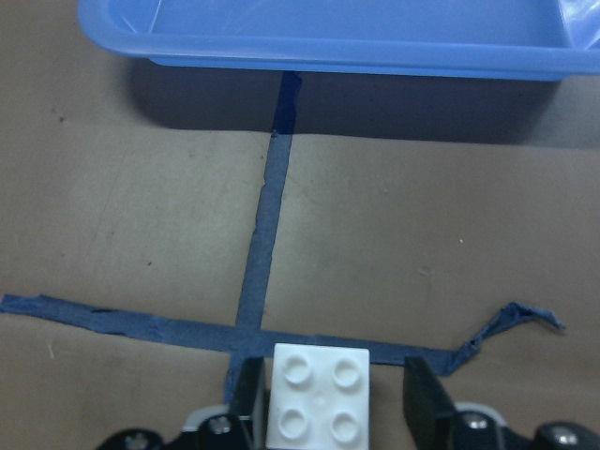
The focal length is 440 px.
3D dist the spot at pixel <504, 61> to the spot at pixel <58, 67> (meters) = 0.221
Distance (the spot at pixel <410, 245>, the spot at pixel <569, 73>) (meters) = 0.096
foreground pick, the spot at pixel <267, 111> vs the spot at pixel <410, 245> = spot at pixel <410, 245>
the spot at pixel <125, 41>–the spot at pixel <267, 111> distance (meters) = 0.069
